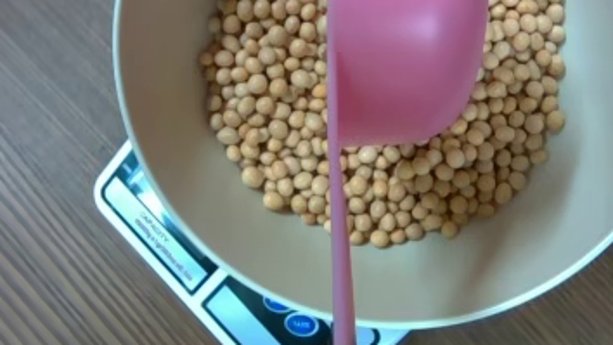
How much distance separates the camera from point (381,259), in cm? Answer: 20.0 cm
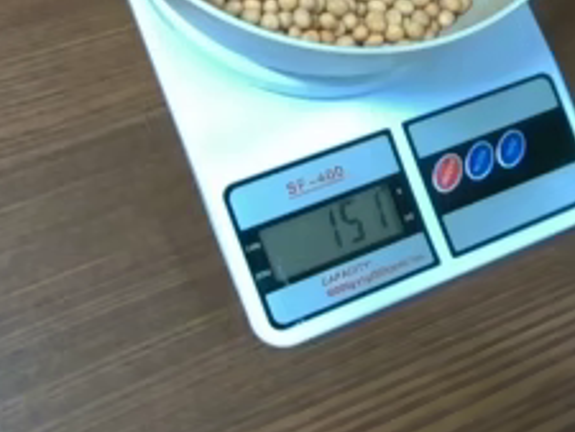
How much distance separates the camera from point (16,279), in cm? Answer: 31.4 cm
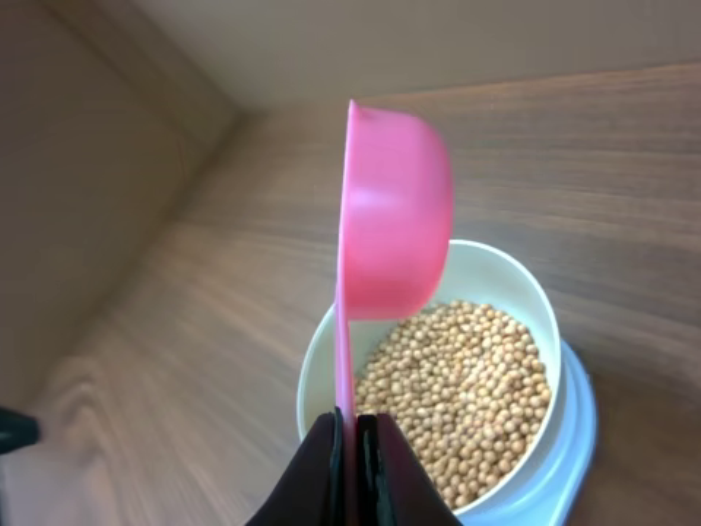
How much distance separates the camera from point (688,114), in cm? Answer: 36.1 cm
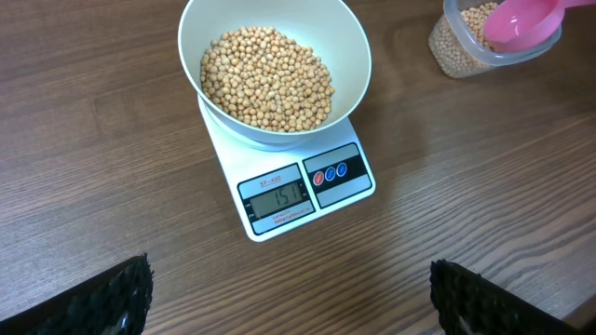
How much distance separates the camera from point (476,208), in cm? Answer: 37.9 cm
